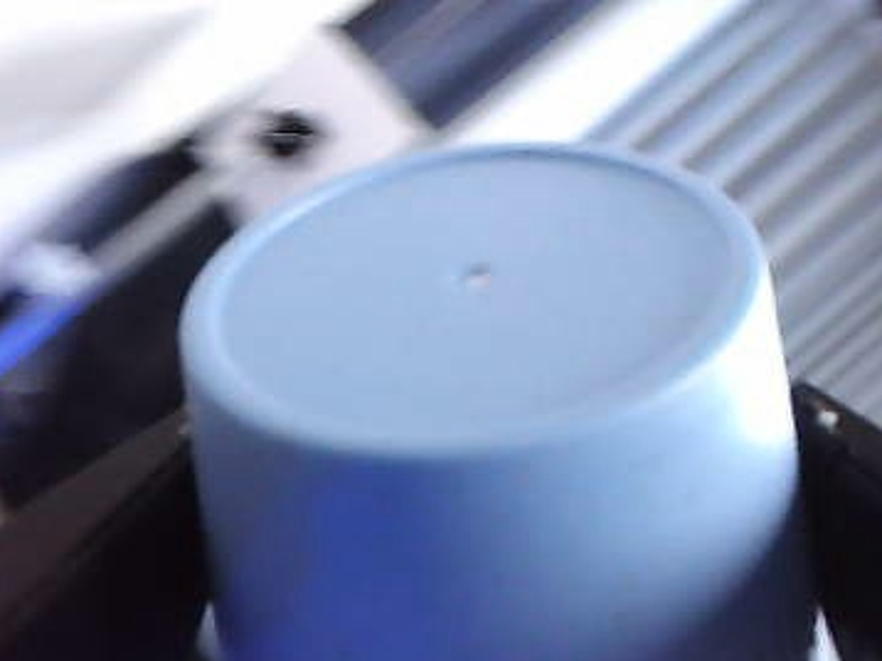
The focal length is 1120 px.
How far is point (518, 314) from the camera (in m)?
0.100
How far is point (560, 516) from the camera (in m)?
0.089
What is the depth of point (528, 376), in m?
0.094
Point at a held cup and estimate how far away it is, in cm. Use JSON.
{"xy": [491, 422], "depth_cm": 8.9}
